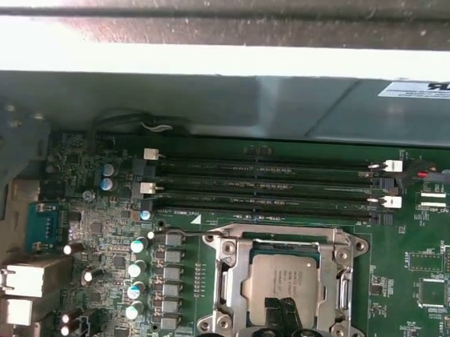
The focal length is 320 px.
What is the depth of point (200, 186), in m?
0.202
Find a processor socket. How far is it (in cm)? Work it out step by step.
Pixel: (309, 270)
Endpoints: (215, 280), (351, 288)
Size in the image = sqrt((351 - 215)^2 + (288 - 280)^2) = 136 px
True size ≈ 8.2 cm
Depth = focal length * true size / size in the image = 320 * 8.2 / 136 = 19.3 cm
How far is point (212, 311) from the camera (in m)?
0.199
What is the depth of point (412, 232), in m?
0.195
